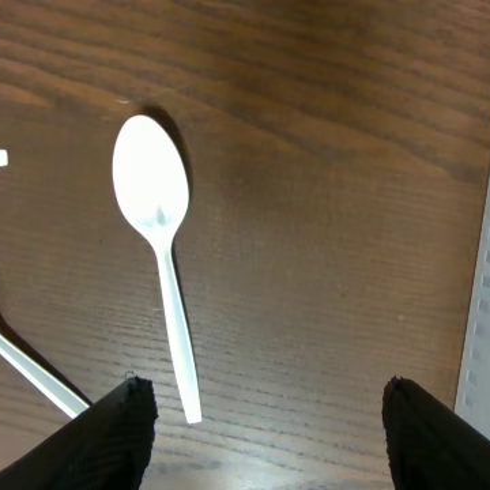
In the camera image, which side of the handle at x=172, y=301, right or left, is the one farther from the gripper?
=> Left.
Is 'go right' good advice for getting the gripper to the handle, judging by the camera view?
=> No.
